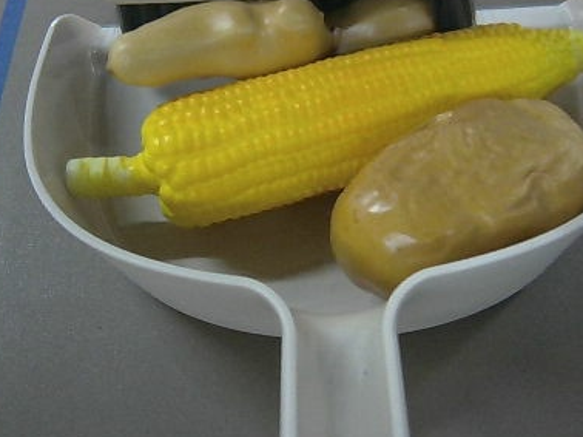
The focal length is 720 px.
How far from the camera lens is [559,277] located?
26.7 cm

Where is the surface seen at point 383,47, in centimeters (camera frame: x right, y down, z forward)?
(3.4, -6.3, 26.2)

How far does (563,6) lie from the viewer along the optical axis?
308 millimetres

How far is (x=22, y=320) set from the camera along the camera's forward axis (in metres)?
0.273

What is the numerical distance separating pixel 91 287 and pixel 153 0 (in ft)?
0.361

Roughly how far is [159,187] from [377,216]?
79 mm

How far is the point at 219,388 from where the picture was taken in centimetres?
25.6

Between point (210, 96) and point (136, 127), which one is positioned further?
point (136, 127)

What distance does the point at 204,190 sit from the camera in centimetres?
24.7

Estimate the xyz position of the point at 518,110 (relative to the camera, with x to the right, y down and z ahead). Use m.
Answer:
(0.076, -0.036, 0.238)

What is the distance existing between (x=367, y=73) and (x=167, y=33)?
7.2cm

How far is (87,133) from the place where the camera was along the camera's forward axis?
288mm

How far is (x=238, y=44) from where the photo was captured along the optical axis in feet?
0.817

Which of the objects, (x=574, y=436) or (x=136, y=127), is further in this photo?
(x=136, y=127)

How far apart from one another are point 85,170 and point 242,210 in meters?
0.058

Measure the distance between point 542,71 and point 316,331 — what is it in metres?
0.137

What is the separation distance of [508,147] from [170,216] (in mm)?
118

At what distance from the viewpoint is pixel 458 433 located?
244 mm

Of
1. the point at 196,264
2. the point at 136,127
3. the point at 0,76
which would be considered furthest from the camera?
the point at 0,76

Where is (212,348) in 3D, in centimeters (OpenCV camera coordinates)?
(-2.9, 4.7, 26.3)

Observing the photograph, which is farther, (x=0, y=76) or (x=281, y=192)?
(x=0, y=76)

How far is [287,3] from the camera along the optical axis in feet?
0.820

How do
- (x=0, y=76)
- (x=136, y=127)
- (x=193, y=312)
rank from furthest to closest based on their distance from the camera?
1. (x=0, y=76)
2. (x=136, y=127)
3. (x=193, y=312)
